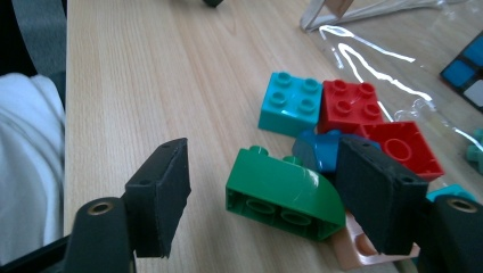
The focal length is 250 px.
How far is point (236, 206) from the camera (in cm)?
12.4
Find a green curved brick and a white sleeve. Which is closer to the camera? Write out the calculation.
Green curved brick: at (280, 195), depth ≈ 9.8 cm
White sleeve: at (32, 116), depth ≈ 20.5 cm
Comparison: 9.8 < 20.5
Closer to the camera: green curved brick
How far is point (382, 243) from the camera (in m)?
0.07
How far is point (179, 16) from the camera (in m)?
0.21
